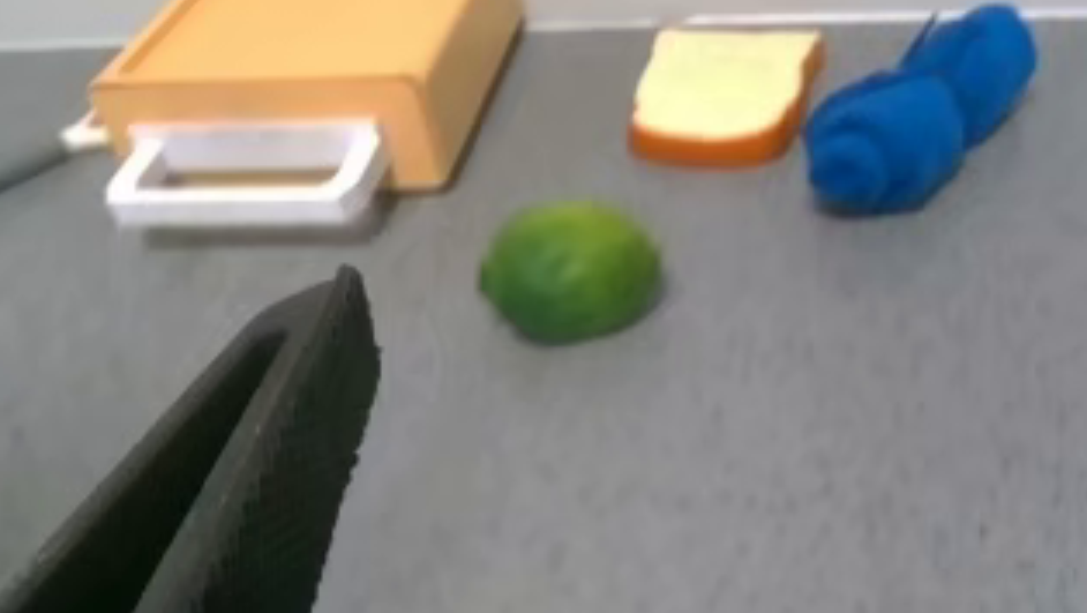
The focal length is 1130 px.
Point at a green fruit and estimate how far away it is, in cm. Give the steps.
Location: (569, 271)
Opposite edges: (482, 271), (659, 271)
Size in pixels = 659 - 482 = 177 px
True size: about 8.2 cm
Distance = focal length * true size / size in pixels = 1130 * 8.2 / 177 = 52.4 cm
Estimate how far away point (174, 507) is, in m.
0.09
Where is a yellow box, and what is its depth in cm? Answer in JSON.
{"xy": [337, 19], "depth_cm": 66.5}
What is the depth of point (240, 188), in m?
0.60
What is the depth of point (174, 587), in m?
0.08
